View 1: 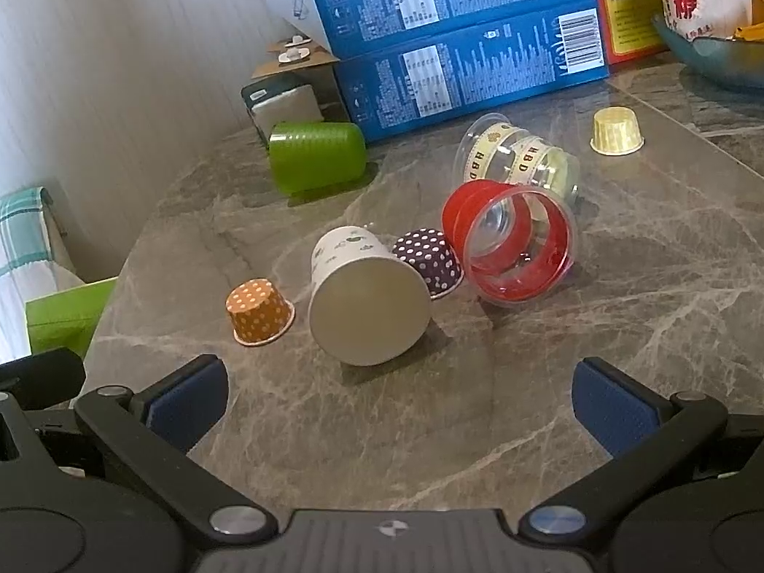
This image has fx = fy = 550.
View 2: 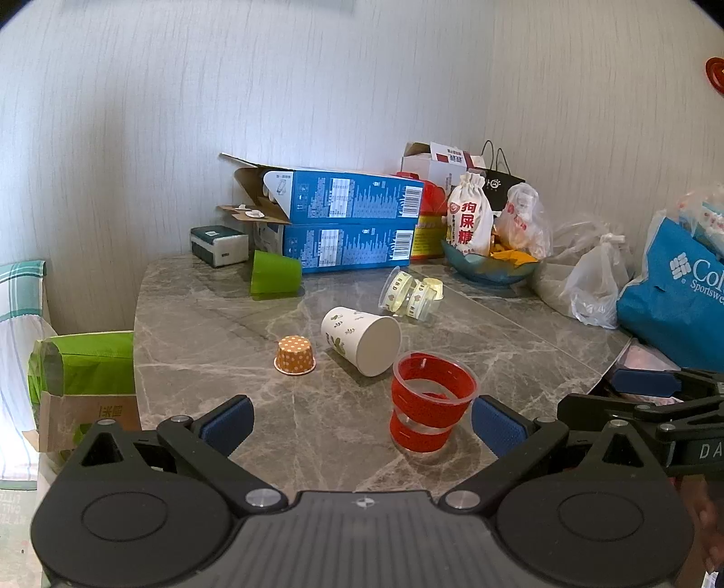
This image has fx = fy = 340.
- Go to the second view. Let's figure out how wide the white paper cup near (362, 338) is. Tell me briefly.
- Something like 6.1 cm.
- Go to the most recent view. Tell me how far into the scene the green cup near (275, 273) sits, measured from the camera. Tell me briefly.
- Estimated at 53.3 cm.
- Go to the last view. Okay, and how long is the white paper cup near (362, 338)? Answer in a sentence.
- I make the white paper cup near (362, 338) about 9.3 cm.
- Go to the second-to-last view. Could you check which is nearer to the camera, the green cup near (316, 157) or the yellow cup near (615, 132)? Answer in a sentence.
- It's the yellow cup.
